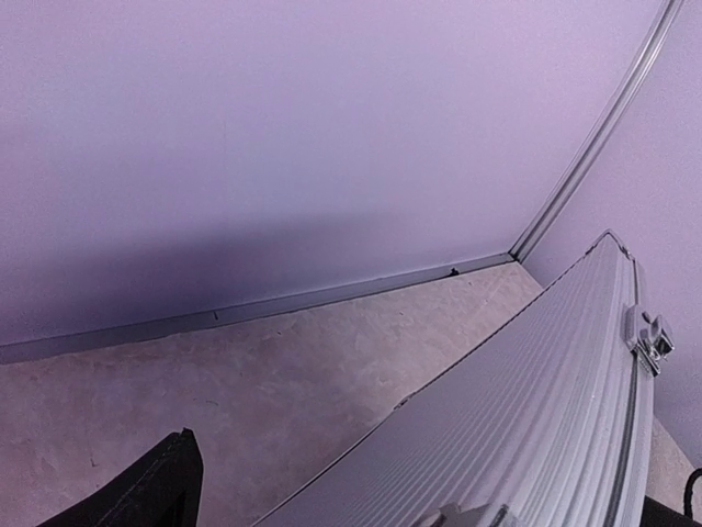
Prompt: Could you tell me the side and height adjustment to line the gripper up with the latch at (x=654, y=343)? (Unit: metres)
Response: 0.086 m right and 0.028 m up

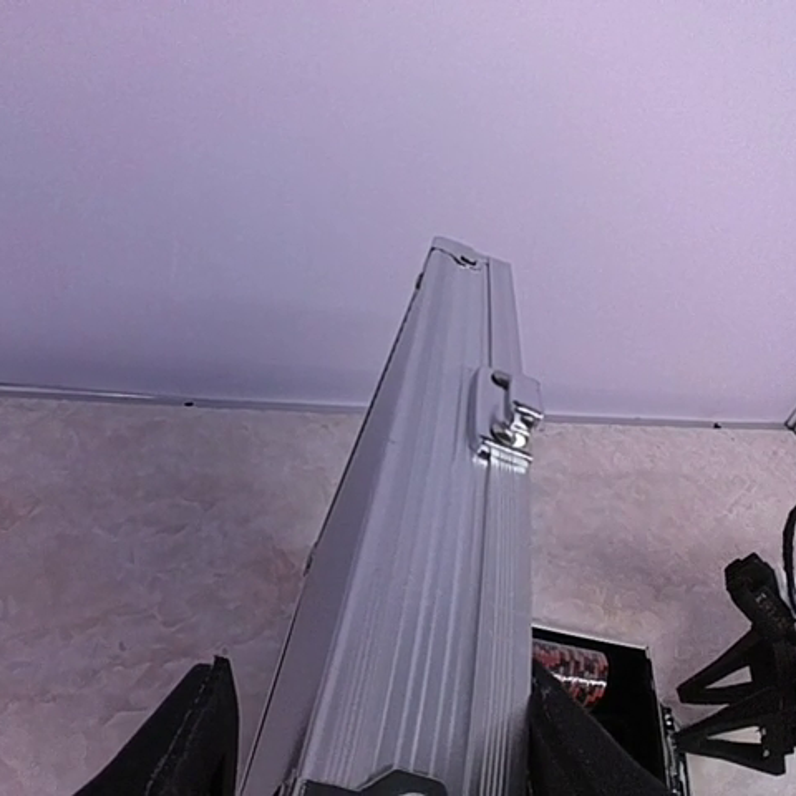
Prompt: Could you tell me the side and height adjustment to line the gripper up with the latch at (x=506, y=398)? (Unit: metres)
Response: 0.032 m right and 0.031 m up

